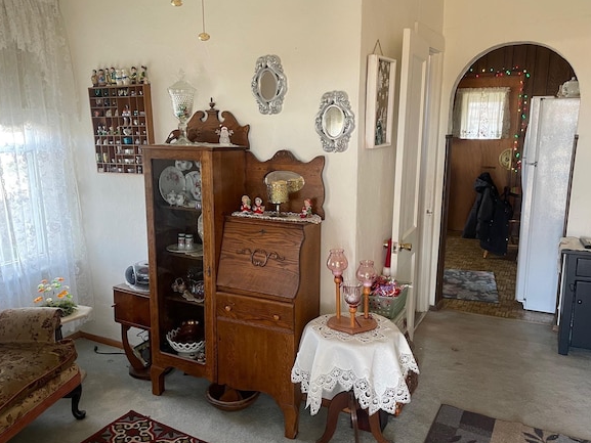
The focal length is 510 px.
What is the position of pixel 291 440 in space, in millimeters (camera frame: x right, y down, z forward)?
(-21, 1103, 2576)

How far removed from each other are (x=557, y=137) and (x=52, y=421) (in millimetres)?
3963

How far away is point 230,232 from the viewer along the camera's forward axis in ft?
8.89

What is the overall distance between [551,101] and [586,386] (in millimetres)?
2100

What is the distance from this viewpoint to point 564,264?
11.3 ft

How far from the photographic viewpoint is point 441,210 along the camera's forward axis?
4.17 metres

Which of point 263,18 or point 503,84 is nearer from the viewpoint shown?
point 263,18

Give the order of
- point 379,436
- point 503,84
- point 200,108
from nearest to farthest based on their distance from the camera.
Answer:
point 379,436
point 200,108
point 503,84

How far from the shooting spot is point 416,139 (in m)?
3.31

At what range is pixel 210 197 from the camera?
263 centimetres

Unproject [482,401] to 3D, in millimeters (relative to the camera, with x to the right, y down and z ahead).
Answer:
(1063, 1024, 2934)

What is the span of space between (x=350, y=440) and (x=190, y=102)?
2021mm

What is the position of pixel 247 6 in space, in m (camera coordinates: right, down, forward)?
(-0.26, -1.17, 2.80)

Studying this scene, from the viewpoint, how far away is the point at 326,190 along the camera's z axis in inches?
108

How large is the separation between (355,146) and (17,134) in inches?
83.7

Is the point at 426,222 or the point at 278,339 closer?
the point at 278,339

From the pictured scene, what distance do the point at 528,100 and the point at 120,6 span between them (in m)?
4.98

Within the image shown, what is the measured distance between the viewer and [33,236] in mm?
3329

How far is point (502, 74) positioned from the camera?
641 cm

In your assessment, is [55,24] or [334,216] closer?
[334,216]

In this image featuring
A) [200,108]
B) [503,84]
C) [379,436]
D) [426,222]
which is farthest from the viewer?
[503,84]

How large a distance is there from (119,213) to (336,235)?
1610 millimetres

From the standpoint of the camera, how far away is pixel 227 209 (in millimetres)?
2767
